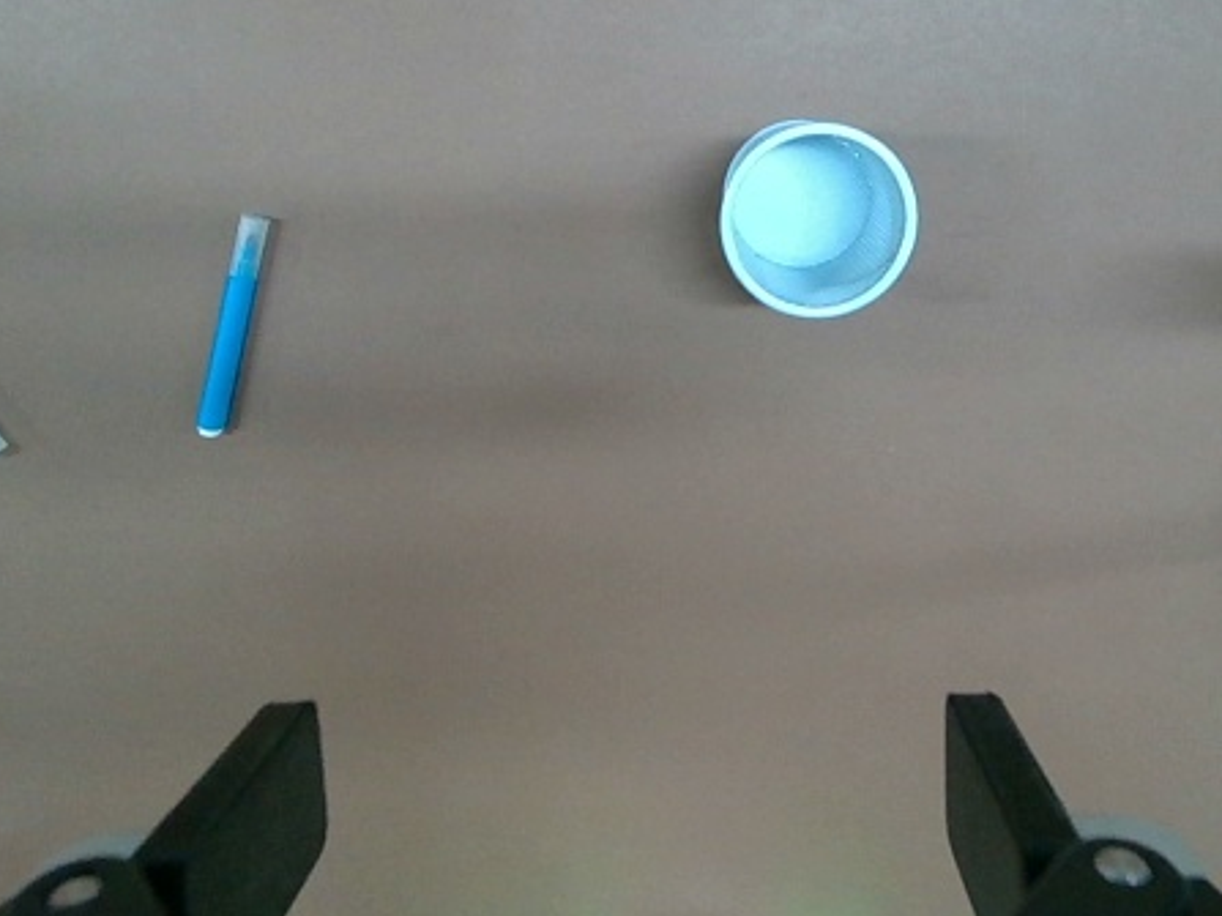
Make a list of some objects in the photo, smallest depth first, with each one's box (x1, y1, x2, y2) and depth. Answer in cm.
1. light blue cup: [719, 120, 919, 317], 57.0 cm
2. blue marker: [197, 213, 271, 437], 59.7 cm

